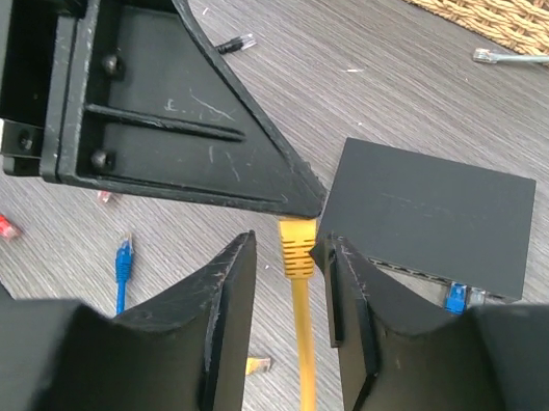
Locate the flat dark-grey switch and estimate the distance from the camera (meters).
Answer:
(433, 214), 0.316 meters

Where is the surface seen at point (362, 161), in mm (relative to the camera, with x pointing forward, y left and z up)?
(341, -75, 37)

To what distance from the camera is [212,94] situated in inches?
5.35

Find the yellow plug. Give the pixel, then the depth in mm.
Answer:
[295,243], 149 mm

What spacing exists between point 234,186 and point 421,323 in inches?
3.31

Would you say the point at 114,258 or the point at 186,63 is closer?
the point at 186,63

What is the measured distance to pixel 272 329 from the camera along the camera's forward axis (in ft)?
1.07

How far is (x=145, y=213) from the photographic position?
381 millimetres

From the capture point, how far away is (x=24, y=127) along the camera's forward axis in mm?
113

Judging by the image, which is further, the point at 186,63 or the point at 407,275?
the point at 407,275

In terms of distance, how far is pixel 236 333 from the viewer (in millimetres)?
109

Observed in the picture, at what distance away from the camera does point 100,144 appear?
0.434ft

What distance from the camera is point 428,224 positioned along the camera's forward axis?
1.029 ft

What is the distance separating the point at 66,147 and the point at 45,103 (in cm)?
2.5

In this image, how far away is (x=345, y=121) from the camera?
1.261 ft

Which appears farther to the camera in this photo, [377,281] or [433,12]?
[433,12]

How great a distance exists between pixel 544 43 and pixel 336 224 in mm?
262

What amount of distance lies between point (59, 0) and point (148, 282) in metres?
0.28

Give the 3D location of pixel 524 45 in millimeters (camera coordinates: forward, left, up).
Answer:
(371, -240, 154)
